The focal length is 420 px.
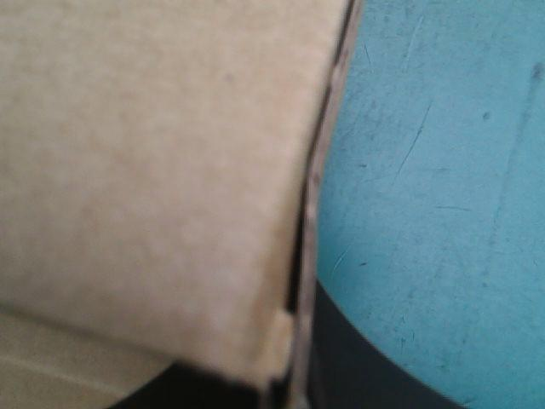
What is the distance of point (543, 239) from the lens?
0.23m

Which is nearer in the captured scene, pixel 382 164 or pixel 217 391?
pixel 217 391

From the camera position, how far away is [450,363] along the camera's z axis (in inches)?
9.27

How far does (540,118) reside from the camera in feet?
0.78

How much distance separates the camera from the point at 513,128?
0.781 ft

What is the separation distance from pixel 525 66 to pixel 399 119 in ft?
0.25

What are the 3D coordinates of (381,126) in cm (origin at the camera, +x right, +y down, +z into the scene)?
(6.3, -3.4, 24.4)

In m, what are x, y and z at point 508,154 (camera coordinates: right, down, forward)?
(0.133, -0.017, 0.238)

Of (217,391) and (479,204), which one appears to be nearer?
(217,391)

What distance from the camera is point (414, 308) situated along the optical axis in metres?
0.24

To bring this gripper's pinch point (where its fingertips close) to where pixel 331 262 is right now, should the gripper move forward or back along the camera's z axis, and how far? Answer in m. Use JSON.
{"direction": "forward", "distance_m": 0.118}

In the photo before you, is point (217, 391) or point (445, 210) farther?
point (445, 210)

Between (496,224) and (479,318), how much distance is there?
53mm

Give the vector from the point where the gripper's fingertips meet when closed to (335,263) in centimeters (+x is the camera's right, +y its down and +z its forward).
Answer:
(3.5, 1.3, 11.8)

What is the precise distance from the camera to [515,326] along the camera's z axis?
0.769ft

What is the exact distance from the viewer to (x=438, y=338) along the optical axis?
236 mm

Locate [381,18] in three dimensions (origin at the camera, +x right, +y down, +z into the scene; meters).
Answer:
(0.064, -0.097, 0.247)

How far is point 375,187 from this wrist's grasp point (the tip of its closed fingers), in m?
0.14

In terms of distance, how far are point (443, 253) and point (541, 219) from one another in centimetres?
5.6

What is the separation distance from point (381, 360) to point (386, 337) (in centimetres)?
18.0

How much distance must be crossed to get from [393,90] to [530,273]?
0.13m

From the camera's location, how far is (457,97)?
0.791 ft

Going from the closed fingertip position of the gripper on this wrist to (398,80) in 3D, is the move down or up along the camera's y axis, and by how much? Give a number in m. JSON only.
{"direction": "up", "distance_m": 0.092}

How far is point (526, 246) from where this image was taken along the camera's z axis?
0.23 meters
